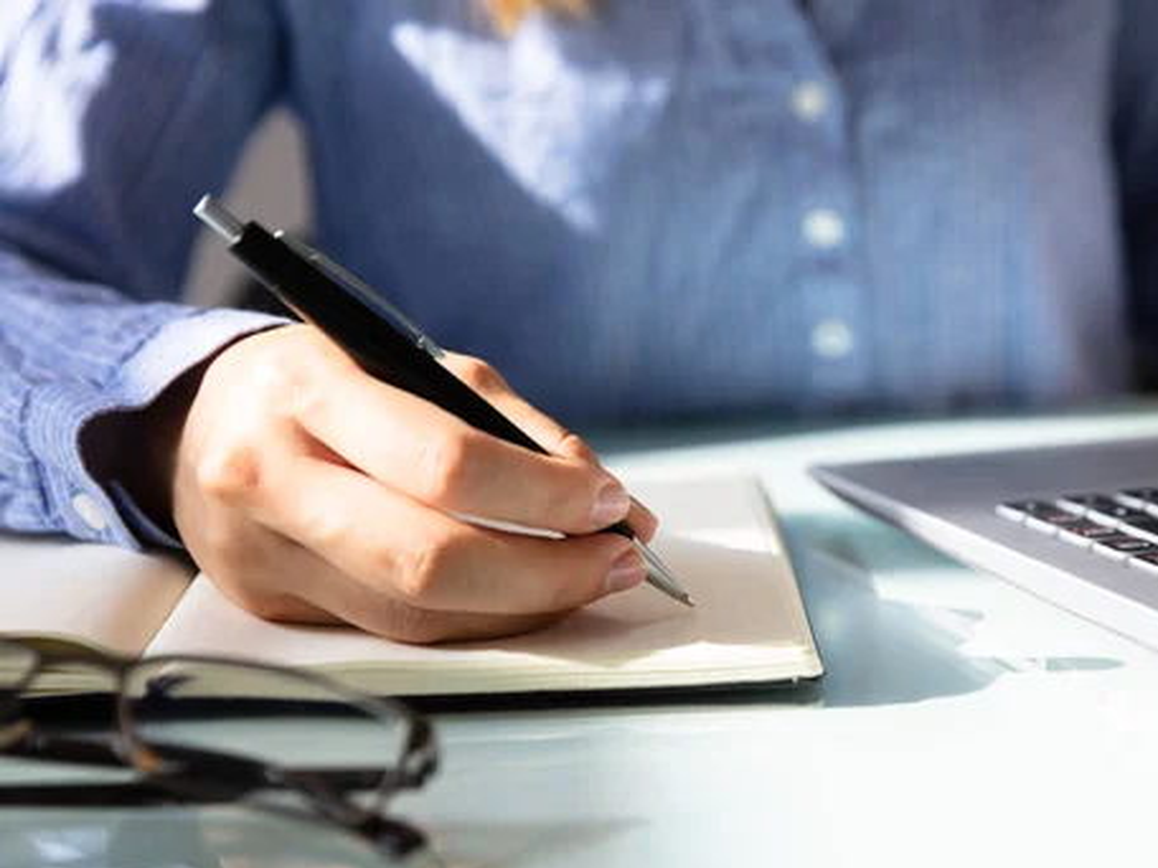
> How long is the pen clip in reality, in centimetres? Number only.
4.2
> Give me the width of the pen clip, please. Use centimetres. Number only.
0.3
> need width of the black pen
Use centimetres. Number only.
1.3
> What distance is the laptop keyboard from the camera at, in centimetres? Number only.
52.1
